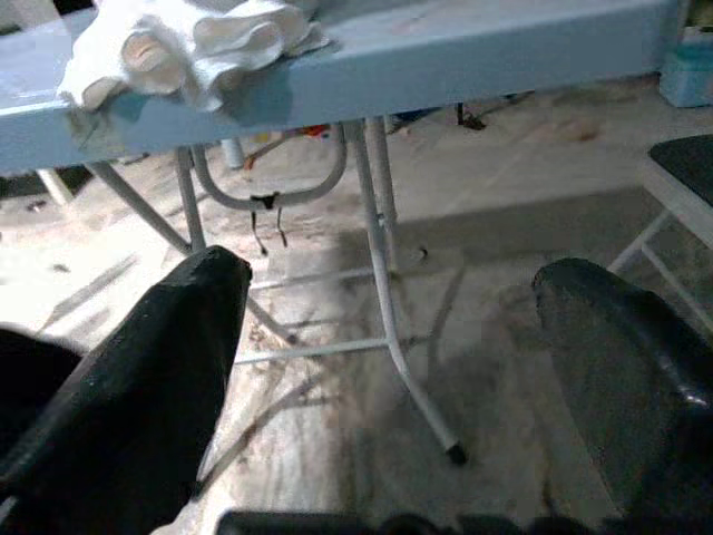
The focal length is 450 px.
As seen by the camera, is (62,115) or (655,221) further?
(655,221)

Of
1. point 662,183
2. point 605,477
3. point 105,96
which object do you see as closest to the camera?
point 605,477

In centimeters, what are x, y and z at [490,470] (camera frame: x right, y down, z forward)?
(23.5, 36.0, 77.6)

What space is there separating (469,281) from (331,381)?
0.412 m

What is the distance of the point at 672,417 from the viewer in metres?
0.060

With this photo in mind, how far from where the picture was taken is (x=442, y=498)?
2.485ft

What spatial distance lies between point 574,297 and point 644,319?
0.61 inches

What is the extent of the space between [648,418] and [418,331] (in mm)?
951

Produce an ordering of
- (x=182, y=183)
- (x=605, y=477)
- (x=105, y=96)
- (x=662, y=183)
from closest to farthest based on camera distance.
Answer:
1. (x=605, y=477)
2. (x=105, y=96)
3. (x=662, y=183)
4. (x=182, y=183)

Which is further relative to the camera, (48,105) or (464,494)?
(464,494)

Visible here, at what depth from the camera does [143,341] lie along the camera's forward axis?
6.3 centimetres

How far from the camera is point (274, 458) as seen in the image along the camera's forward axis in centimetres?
85.5

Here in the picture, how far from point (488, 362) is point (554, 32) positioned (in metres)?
0.738

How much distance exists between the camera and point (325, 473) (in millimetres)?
817

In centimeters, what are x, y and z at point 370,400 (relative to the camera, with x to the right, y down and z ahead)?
(2.9, 27.6, 90.5)

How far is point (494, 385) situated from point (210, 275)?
0.885m

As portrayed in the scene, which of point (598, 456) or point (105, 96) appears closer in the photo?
point (598, 456)

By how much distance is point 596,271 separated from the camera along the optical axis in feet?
0.283

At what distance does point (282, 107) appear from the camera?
29.3cm

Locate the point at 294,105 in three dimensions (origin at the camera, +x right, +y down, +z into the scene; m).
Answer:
(-0.040, -0.104, 0.294)

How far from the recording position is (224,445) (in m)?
0.892

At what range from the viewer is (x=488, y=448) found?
0.801m

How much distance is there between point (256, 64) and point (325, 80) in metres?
0.045
